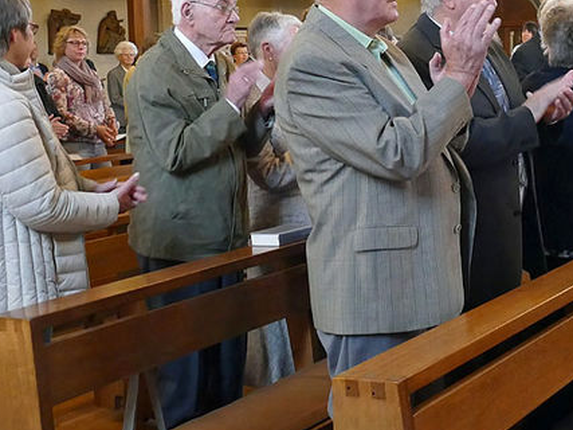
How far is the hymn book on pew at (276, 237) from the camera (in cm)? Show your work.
Edge pixels: (249, 242), (311, 231)
True span ≈ 18.2 cm
Apparent span = √((311 − 249)² + (242 − 231)²) = 63 px
Focal length ≈ 1030 px
Depth = focal length × true span / apparent span = 1030 × 18.2 / 63 = 297.6 cm
